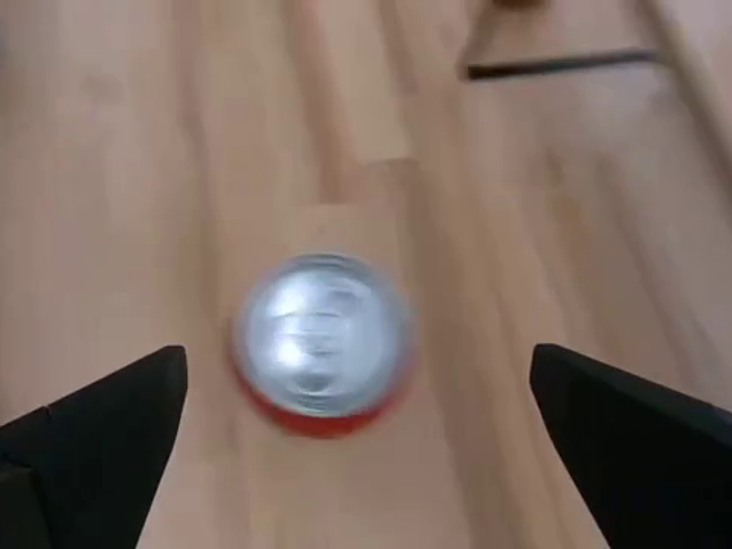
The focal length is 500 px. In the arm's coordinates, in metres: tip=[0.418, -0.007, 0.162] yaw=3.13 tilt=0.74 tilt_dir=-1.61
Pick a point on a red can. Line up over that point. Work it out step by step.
Red can: at (322, 346)
Where the gripper would land: (349, 396)
Offset right in the picture ≈ -0.008 m
Offset up in the picture ≈ 0.015 m
Picture right, in the arm's axes = (cos(yaw), sin(yaw)) = (cos(3.13), sin(3.13)) = (-1.000, 0.012)
Picture up, in the arm's axes = (-sin(yaw), cos(yaw)) = (-0.012, -1.000)
Move = offset right · picture right + offset up · picture up = -0.008 · (-1.000, 0.012) + 0.015 · (-0.012, -1.000) = (0.008, -0.015) m
New position = tip + move = (0.418, -0.007) + (0.008, -0.015) = (0.426, -0.022) m
Distance to move = √(0.008² + (-0.015)²) = 0.017 m
Already lined up (within 0.02 m)? 0.017 < 0.02, so yes
